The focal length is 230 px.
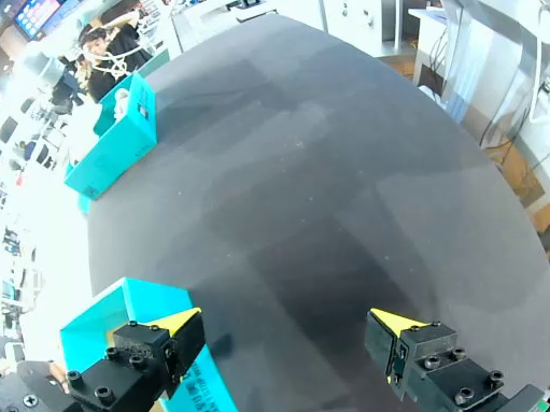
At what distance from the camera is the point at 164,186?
1.563 feet

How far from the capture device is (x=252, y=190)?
40.4 centimetres

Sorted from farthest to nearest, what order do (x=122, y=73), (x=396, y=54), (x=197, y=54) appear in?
(x=396, y=54) > (x=122, y=73) > (x=197, y=54)

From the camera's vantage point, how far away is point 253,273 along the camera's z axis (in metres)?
0.341

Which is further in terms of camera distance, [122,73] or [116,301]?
[122,73]

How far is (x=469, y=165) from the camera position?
1.027ft

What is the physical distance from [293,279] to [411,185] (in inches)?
9.77

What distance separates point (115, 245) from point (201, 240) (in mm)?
271

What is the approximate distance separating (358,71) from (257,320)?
59.4 centimetres

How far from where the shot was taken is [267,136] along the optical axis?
452 millimetres

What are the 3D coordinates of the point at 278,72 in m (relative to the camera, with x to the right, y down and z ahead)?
(0.005, -0.368, 0.550)

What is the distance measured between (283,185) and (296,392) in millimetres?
336

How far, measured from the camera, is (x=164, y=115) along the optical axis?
2.024ft

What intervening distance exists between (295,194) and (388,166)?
0.557 feet

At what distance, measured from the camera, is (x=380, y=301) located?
27.5 cm

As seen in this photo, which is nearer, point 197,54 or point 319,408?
point 319,408

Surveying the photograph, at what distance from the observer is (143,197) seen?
0.485m

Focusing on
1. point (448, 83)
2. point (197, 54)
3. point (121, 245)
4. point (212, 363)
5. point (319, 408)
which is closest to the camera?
point (319, 408)

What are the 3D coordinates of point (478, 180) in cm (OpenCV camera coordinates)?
(37.6, -6.0, 29.7)

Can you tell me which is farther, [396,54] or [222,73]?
[396,54]

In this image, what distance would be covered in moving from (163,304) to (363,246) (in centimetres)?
30.7

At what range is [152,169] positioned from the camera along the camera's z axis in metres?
0.518

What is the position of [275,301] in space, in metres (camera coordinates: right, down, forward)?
(-0.001, 0.140, 0.315)
